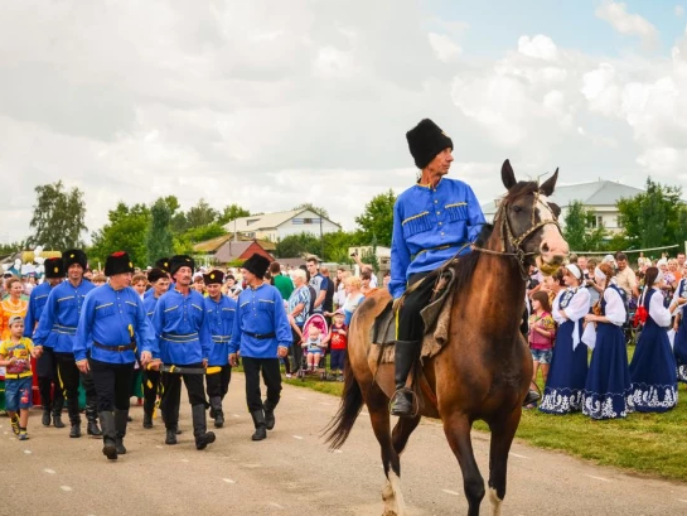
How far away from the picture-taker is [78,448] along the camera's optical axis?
36.4 ft

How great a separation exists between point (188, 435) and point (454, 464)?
413 centimetres

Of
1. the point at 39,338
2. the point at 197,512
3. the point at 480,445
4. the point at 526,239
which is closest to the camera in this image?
the point at 526,239

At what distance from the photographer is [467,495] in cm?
608

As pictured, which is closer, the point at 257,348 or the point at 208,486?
the point at 208,486

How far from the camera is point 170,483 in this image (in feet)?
29.0

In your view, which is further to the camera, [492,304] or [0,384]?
[0,384]

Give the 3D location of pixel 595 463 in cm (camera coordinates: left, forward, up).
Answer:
(-261, 944, -213)

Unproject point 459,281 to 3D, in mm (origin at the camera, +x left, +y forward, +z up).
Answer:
(-844, 6637, -174)

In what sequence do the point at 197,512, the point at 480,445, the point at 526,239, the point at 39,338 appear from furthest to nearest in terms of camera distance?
the point at 39,338
the point at 480,445
the point at 197,512
the point at 526,239

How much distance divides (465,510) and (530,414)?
5.66 metres

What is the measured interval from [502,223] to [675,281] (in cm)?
1689

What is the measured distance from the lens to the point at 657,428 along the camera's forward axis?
11319mm

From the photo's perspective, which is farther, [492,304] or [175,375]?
[175,375]

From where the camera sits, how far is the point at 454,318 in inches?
260

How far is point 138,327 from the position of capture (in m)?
11.0

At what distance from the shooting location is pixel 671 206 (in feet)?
203

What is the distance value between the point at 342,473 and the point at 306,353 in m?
8.96

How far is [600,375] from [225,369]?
215 inches

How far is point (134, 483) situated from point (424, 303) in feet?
12.5

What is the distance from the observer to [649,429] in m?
11.3

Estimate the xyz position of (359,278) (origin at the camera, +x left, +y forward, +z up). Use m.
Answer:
(-0.31, 17.51, -0.39)

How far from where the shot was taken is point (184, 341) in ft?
37.3
